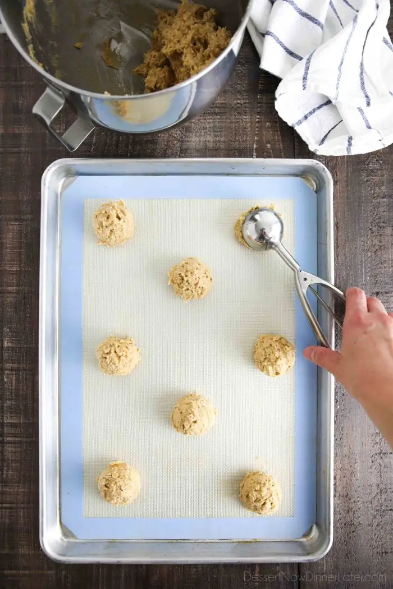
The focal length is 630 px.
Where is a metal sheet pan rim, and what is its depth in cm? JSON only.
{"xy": [50, 381], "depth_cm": 71.4}
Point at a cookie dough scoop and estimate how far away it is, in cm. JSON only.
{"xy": [271, 238], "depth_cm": 69.4}
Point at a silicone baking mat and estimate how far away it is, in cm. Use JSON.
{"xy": [183, 362], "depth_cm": 71.7}
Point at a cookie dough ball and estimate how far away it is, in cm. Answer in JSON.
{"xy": [119, 483], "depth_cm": 68.6}
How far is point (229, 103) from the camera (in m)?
0.72
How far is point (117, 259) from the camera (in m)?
0.72
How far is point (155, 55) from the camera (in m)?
0.65
